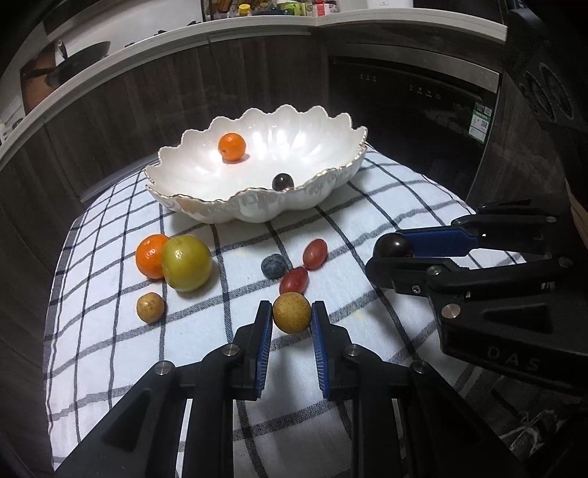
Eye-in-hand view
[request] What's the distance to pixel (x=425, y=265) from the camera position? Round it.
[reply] Estimated at 9 cm.
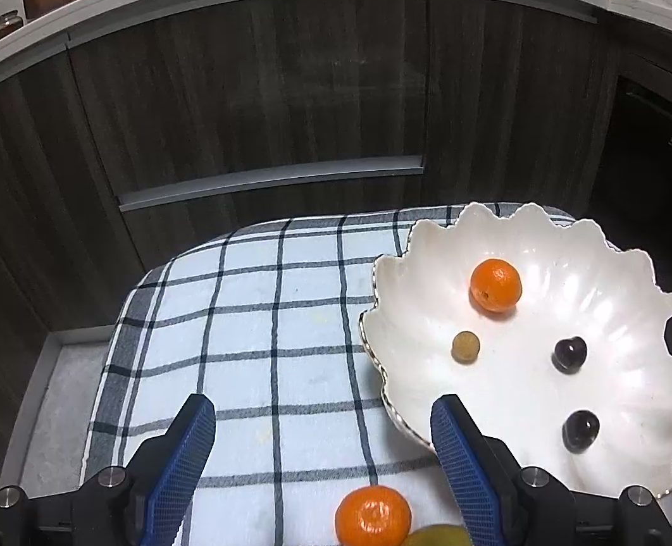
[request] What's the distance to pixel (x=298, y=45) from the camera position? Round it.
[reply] Estimated at 54 cm.
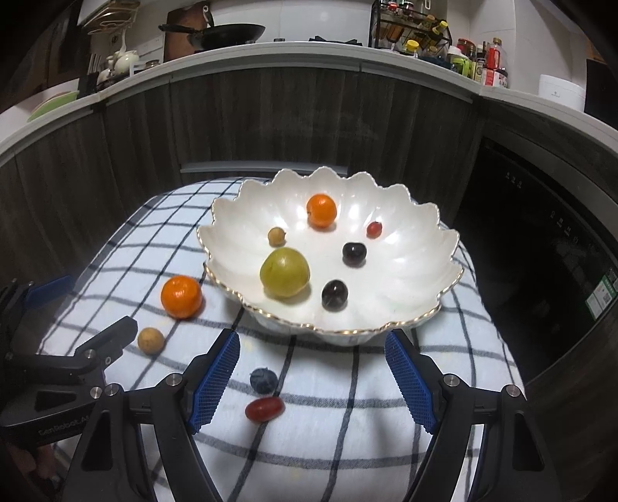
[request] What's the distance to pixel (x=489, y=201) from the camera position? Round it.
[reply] Estimated at 52 cm.
